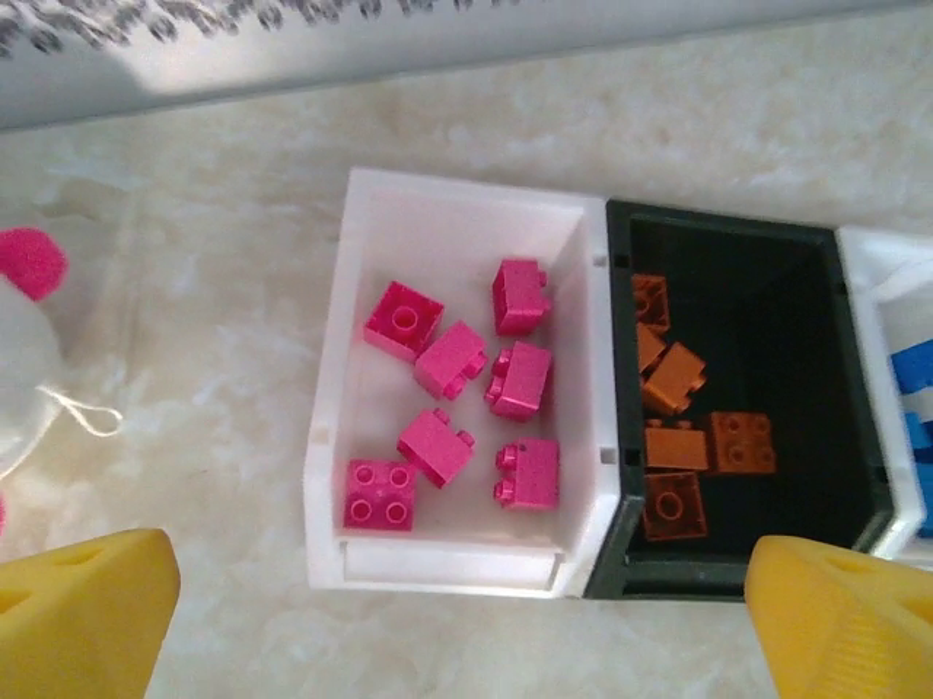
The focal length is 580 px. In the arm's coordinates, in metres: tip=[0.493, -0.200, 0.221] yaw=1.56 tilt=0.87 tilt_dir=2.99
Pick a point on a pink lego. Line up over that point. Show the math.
Pink lego: at (529, 462)
Where the gripper would land: (395, 583)
Error right in the picture ≈ 0.059 m
Error up in the picture ≈ 0.054 m
Picture right, in the arm's axes = (cos(yaw), sin(yaw)) = (cos(1.56), sin(1.56)) = (0.011, 1.000)
Picture up, in the arm's axes = (-sin(yaw), cos(yaw)) = (-1.000, 0.011)
Move = error right × picture right + error up × picture up = 0.059 × (0.011, 1.000) + 0.054 × (-1.000, 0.011) = (-0.053, 0.060) m
New position = tip + move = (0.493, -0.200) + (-0.053, 0.060) = (0.440, -0.140) m
Distance to move = √((-0.053)² + 0.060²) = 0.080 m
Lined up already (within 0.02 m)? 0.080 ≥ 0.02, so no
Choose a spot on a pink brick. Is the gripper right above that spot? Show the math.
Pink brick: at (381, 487)
Where the gripper would land: (395, 583)
Error right in the picture ≈ -0.008 m
Error up in the picture ≈ 0.042 m
Picture right, in the arm's axes = (cos(yaw), sin(yaw)) = (cos(1.56), sin(1.56)) = (0.011, 1.000)
Picture up, in the arm's axes = (-sin(yaw), cos(yaw)) = (-1.000, 0.011)
Move = error right × picture right + error up × picture up = -0.008 × (0.011, 1.000) + 0.042 × (-1.000, 0.011) = (-0.042, -0.008) m
New position = tip + move = (0.493, -0.200) + (-0.042, -0.008) = (0.451, -0.208) m
Distance to move = √((-0.042)² + (-0.008)²) = 0.043 m
Lined up (within 0.02 m)? 0.043 ≥ 0.02, so no
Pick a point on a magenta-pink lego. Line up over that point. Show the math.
Magenta-pink lego: at (439, 450)
Where the gripper would land: (395, 583)
Error right in the picture ≈ 0.017 m
Error up in the picture ≈ 0.057 m
Picture right, in the arm's axes = (cos(yaw), sin(yaw)) = (cos(1.56), sin(1.56)) = (0.011, 1.000)
Picture up, in the arm's axes = (-sin(yaw), cos(yaw)) = (-1.000, 0.011)
Move = error right × picture right + error up × picture up = 0.017 × (0.011, 1.000) + 0.057 × (-1.000, 0.011) = (-0.057, 0.018) m
New position = tip + move = (0.493, -0.200) + (-0.057, 0.018) = (0.436, -0.182) m
Distance to move = √((-0.057)² + 0.018²) = 0.060 m
Lined up already (within 0.02 m)? 0.060 ≥ 0.02, so no
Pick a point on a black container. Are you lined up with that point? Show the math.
Black container: at (755, 287)
Where the gripper would land: (395, 583)
Error right in the picture ≈ 0.194 m
Error up in the picture ≈ 0.157 m
Picture right, in the arm's axes = (cos(yaw), sin(yaw)) = (cos(1.56), sin(1.56)) = (0.011, 1.000)
Picture up, in the arm's axes = (-sin(yaw), cos(yaw)) = (-1.000, 0.011)
Move = error right × picture right + error up × picture up = 0.194 × (0.011, 1.000) + 0.157 × (-1.000, 0.011) = (-0.155, 0.196) m
New position = tip + move = (0.493, -0.200) + (-0.155, 0.196) = (0.338, -0.004) m
Distance to move = √((-0.155)² + 0.196²) = 0.250 m
Lined up (within 0.02 m)? 0.250 ≥ 0.02, so no
